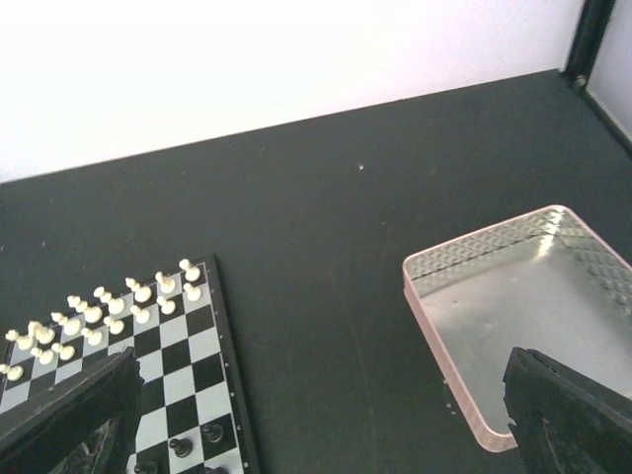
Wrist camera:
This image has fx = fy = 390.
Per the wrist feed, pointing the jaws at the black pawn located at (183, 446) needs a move down.
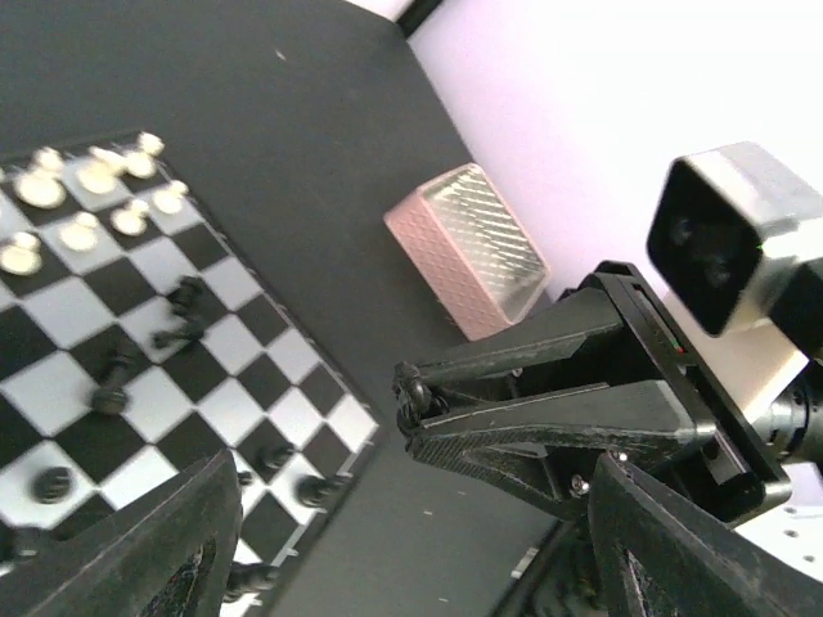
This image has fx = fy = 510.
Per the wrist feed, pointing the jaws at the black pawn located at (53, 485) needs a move down.
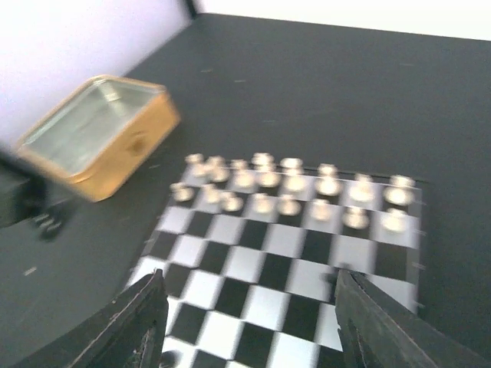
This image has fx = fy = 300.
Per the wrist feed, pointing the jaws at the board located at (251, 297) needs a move down.
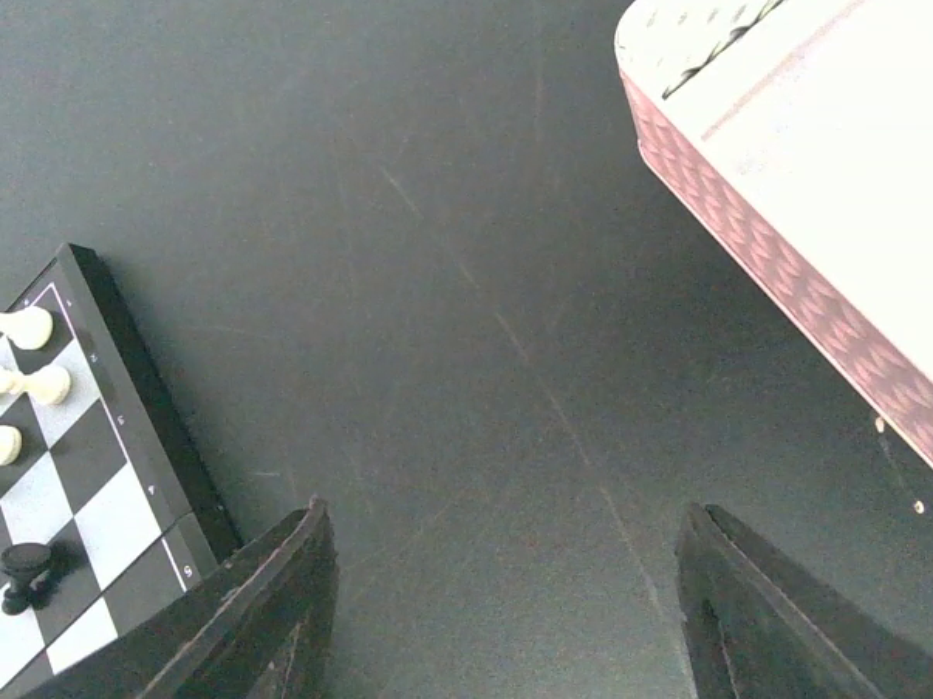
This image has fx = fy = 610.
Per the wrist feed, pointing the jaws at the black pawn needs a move down.
